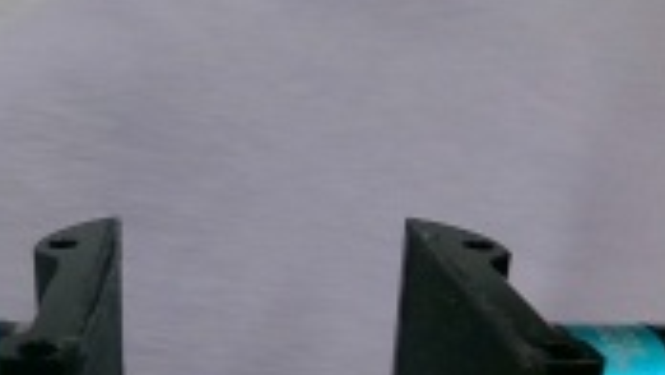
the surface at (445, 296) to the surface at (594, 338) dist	1.5 cm
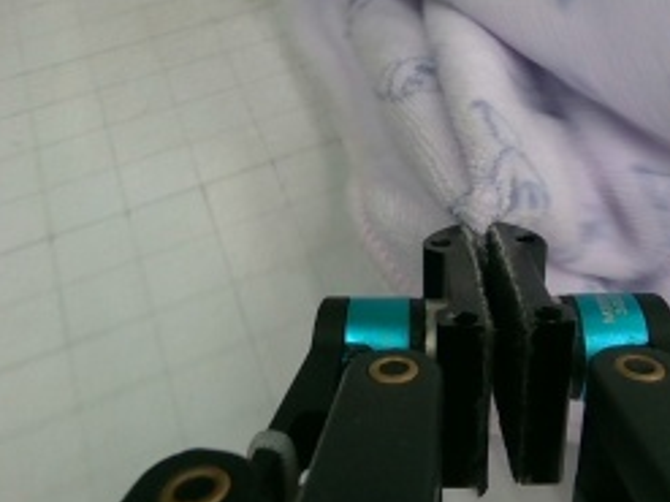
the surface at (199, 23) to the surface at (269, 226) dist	10.3 cm
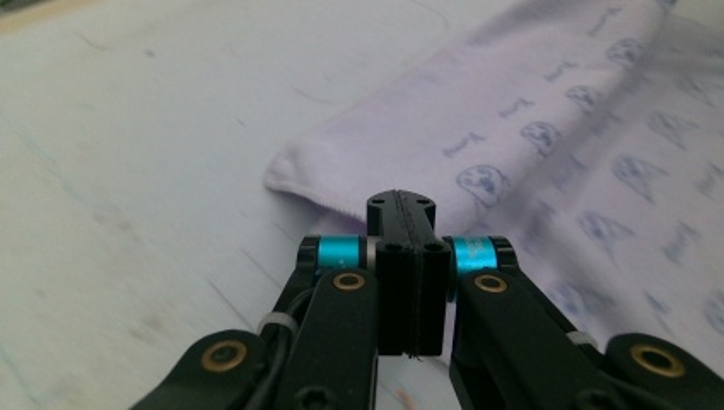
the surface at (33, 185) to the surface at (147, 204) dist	6.2 cm
